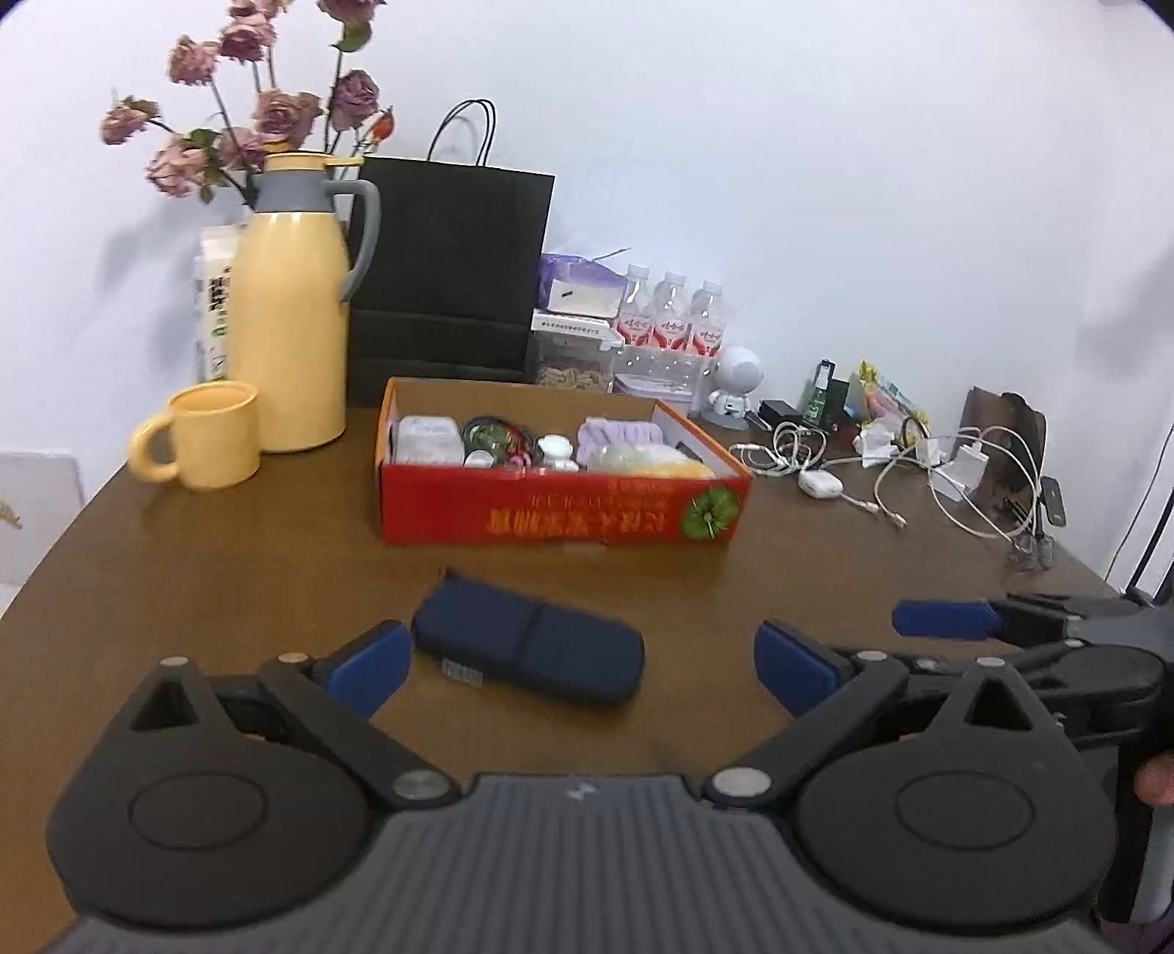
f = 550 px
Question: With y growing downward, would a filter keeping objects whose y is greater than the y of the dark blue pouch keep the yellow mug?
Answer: no

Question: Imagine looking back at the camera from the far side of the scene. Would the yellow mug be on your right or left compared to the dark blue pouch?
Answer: right

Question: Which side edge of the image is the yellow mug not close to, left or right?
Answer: right

